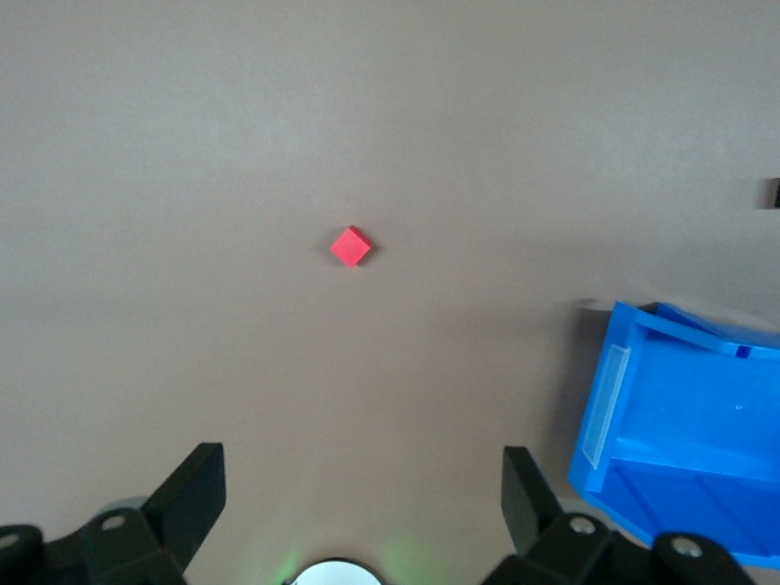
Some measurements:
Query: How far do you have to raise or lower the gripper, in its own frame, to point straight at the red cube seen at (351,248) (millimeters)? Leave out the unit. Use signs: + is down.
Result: -86
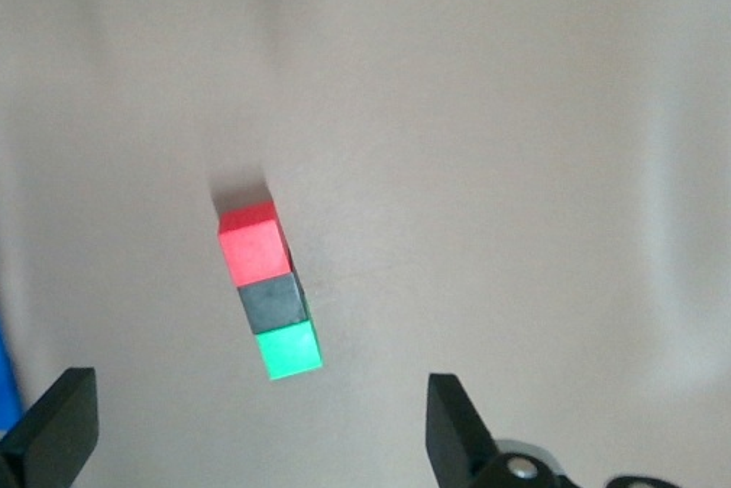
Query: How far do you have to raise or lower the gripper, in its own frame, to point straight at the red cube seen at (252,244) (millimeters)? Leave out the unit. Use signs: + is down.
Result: -20
